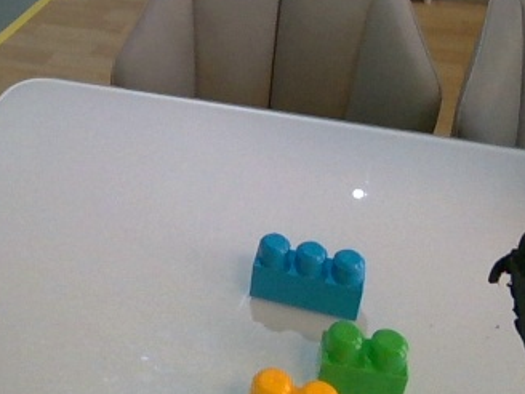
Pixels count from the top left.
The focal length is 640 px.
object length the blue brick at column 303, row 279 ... 9.3 centimetres
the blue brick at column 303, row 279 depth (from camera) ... 54.5 centimetres
